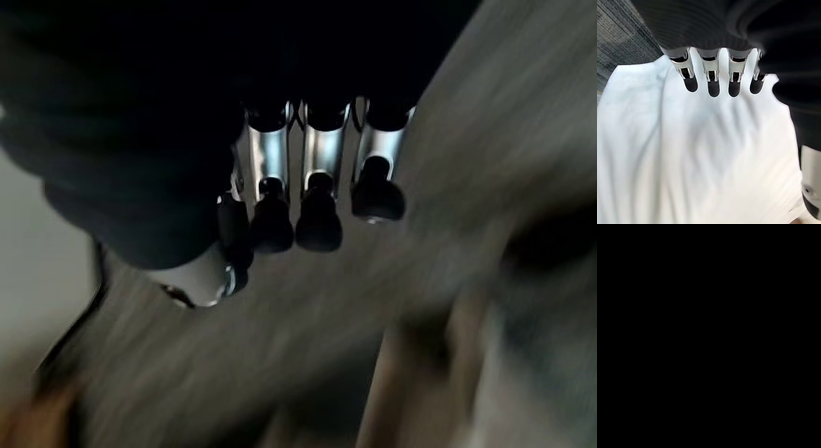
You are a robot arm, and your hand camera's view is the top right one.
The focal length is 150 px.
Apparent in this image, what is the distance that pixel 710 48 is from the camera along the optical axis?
84 millimetres

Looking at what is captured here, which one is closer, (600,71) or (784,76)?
(784,76)

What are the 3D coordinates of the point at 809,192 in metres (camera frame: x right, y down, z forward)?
(0.054, 0.043, 0.073)

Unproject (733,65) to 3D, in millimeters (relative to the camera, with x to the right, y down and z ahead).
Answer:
(24, -45, 143)

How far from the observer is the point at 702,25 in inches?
2.67

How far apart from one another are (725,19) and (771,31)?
0.02 m

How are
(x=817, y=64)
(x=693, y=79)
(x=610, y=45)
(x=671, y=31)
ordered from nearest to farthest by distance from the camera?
(x=817, y=64) < (x=671, y=31) < (x=693, y=79) < (x=610, y=45)

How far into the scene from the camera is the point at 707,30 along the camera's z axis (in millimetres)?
70

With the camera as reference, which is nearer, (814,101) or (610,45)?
(814,101)

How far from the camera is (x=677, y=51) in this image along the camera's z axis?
103mm

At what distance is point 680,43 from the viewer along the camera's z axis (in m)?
0.09

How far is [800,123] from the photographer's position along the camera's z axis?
0.201 ft

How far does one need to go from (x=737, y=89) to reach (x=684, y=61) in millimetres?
78

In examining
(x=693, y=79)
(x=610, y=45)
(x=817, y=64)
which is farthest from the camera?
(x=610, y=45)

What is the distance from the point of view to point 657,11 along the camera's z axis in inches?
2.65

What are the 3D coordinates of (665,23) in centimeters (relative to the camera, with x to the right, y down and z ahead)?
(-2.0, -4.1, 7.3)

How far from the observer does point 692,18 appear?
0.214ft

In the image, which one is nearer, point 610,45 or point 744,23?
point 744,23

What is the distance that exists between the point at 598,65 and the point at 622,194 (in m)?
0.79

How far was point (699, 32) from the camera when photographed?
7.3 centimetres

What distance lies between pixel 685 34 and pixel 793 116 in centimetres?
6.5

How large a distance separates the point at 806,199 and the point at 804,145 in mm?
38
